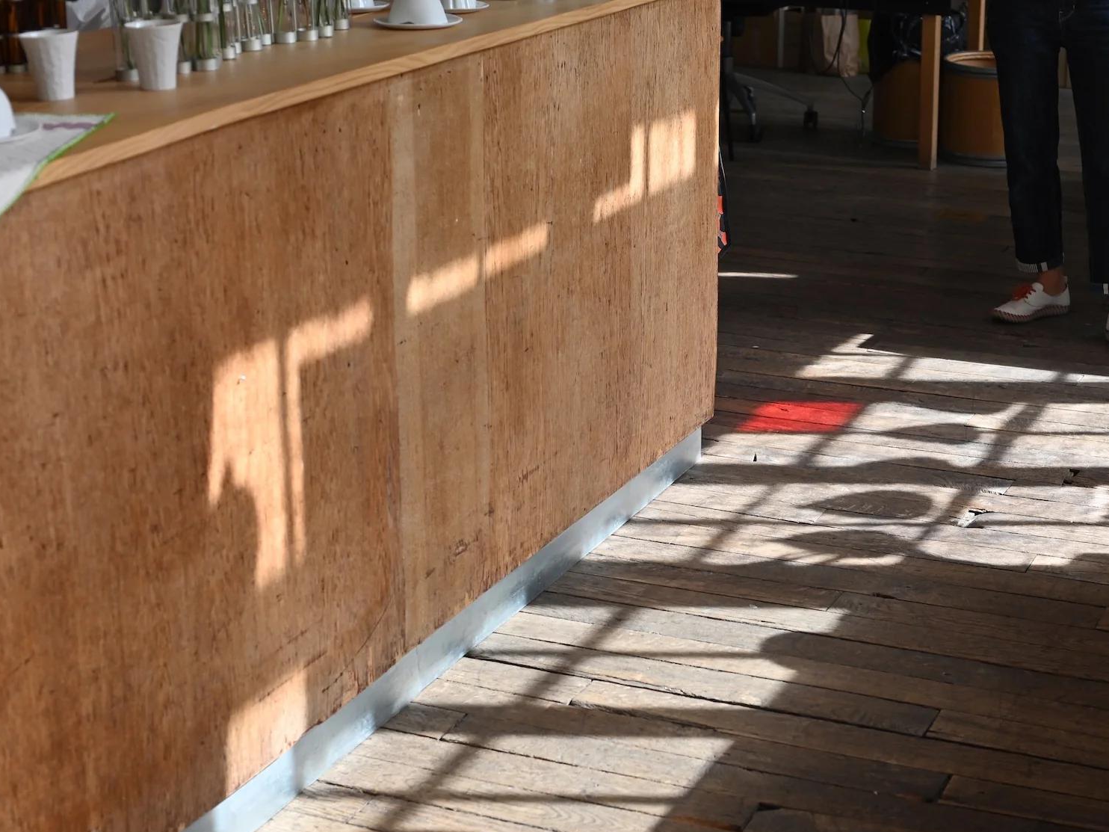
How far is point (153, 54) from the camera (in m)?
2.266
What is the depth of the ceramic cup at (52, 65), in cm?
221.5
